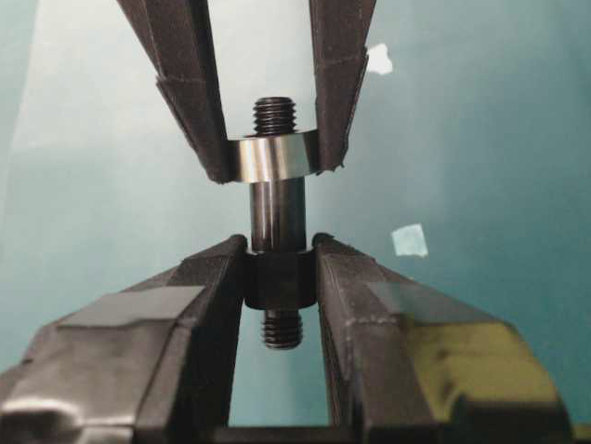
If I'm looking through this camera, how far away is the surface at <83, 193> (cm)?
I'd estimate 26.4 cm.
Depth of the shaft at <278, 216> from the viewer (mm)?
Looks like 156 mm.
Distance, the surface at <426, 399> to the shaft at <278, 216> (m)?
Roughly 0.095 m in a straight line.
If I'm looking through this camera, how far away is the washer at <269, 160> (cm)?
Around 15.1 cm.
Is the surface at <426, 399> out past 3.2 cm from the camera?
yep
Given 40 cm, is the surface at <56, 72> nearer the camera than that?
yep
